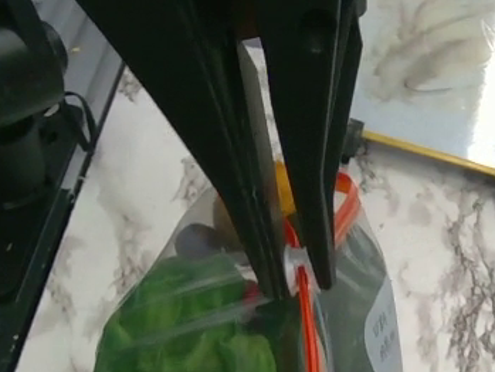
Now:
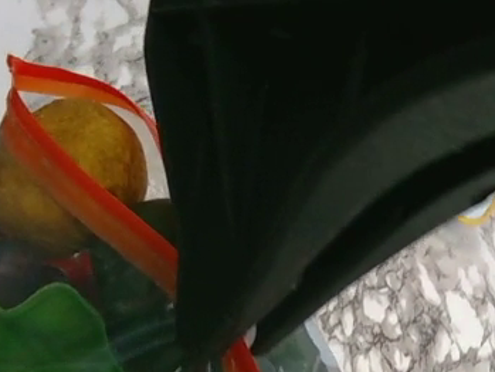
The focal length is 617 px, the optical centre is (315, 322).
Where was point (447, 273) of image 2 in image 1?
out of view
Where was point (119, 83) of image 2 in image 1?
hidden
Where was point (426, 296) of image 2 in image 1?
out of view
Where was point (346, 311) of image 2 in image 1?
out of view
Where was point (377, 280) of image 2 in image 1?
out of view
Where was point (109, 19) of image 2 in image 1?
hidden
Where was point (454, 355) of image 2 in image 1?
out of view
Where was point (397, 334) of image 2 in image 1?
out of view
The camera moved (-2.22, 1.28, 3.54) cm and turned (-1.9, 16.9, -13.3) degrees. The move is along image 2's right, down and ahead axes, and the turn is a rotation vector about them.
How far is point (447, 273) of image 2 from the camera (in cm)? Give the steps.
Match in image 1: out of view, so can't triangulate
Depth ~ 54.3 cm
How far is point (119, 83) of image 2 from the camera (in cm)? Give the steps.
Match in image 1: hidden, so can't triangulate
Depth ~ 43.7 cm
